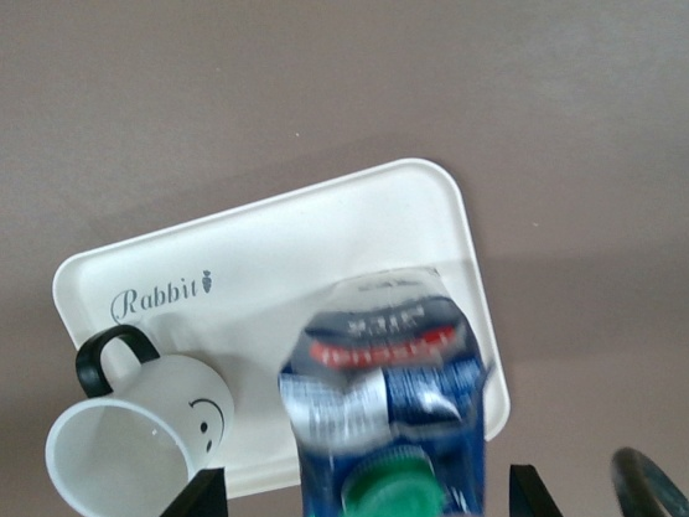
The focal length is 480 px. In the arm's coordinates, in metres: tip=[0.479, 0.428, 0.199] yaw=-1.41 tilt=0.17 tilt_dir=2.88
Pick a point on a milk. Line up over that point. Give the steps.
Milk: at (384, 384)
Where the gripper would land: (370, 458)
Gap right in the image ≈ 0.004 m
Gap up in the image ≈ 0.021 m
Image right, in the arm's axes = (cos(yaw), sin(yaw)) = (cos(-1.41), sin(-1.41)) = (0.160, -0.987)
Image up, in the arm's axes = (-sin(yaw), cos(yaw)) = (0.987, 0.160)
Move = gap right × image right + gap up × image up = 0.004 × (0.160, -0.987) + 0.021 × (0.987, 0.160) = (0.021, -0.001) m
New position = tip + move = (0.479, 0.428) + (0.021, -0.001) = (0.500, 0.427) m
Length of the move = √(0.021² + (-0.001)²) = 0.021 m
Lined up before moving (within 0.02 m)? 0.021 ≥ 0.02, so no
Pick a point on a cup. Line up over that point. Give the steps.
Cup: at (130, 440)
Where the gripper would land: (370, 458)
Gap right in the image ≈ -0.203 m
Gap up in the image ≈ -0.094 m, after correcting for the viewing angle (in raw pixels, the point is above the landing spot)
Image right, in the arm's axes = (cos(yaw), sin(yaw)) = (cos(-1.41), sin(-1.41)) = (0.160, -0.987)
Image up, in the arm's axes = (-sin(yaw), cos(yaw)) = (0.987, 0.160)
Move = gap right × image right + gap up × image up = -0.203 × (0.160, -0.987) + (-0.094) × (0.987, 0.160) = (-0.125, 0.185) m
New position = tip + move = (0.479, 0.428) + (-0.125, 0.185) = (0.354, 0.613) m
Length of the move = √((-0.125)² + 0.185²) = 0.223 m
Lined up before moving (within 0.02 m)? 0.223 ≥ 0.02, so no
